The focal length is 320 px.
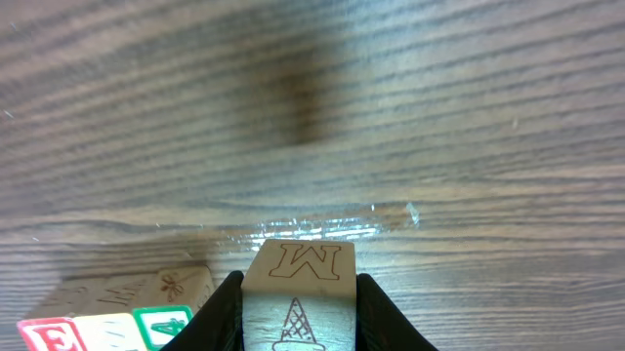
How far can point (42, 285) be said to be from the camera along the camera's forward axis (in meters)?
0.189

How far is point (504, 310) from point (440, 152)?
0.115 meters

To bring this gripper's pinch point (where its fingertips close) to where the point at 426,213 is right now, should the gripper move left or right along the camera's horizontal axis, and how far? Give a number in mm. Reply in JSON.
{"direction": "right", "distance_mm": 62}

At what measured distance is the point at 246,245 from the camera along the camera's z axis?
6.96 inches

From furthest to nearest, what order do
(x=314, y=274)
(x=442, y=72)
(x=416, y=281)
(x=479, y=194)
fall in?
(x=416, y=281) > (x=479, y=194) > (x=442, y=72) > (x=314, y=274)

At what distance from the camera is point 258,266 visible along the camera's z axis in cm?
9.0

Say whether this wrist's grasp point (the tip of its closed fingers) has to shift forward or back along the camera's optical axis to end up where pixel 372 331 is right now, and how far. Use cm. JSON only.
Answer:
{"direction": "back", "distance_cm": 2.5}

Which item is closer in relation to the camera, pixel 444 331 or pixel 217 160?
pixel 217 160

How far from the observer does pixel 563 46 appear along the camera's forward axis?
0.138 meters

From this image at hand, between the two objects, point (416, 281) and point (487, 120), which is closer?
point (487, 120)

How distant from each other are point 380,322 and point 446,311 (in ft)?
0.507

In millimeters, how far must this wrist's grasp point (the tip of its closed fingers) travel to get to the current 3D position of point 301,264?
10

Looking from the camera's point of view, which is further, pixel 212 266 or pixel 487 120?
pixel 212 266

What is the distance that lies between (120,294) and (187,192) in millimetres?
68

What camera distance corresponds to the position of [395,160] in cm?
15.8

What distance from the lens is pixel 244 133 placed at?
0.153 meters

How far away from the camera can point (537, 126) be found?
15.1 centimetres

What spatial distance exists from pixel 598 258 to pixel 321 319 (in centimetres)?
18.8

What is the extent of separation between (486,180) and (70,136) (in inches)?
8.26

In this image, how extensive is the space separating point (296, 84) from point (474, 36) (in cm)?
8.0

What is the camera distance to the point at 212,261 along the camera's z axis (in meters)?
0.181

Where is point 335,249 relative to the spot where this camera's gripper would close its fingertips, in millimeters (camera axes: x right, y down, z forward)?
(8, -12, 4)

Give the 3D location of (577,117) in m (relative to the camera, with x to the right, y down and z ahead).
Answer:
(0.127, -0.027, 0.149)

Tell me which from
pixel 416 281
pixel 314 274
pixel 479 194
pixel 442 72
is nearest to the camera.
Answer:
pixel 314 274

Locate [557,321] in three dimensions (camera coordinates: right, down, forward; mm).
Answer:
(154, 92, 196)

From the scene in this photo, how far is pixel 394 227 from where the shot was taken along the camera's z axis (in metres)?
0.172

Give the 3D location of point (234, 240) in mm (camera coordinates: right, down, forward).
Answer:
(-42, 37, 176)
